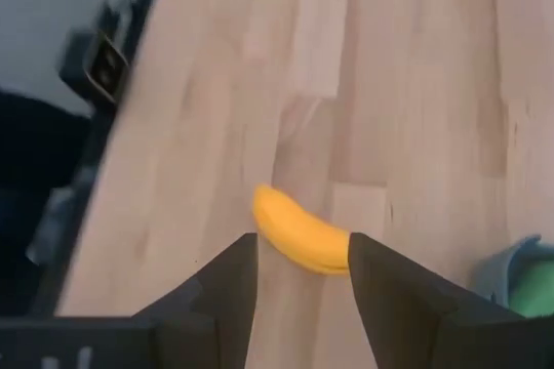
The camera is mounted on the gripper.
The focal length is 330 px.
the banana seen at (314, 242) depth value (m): 0.221
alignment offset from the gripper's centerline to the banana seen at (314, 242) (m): 0.015 right, 0.057 down
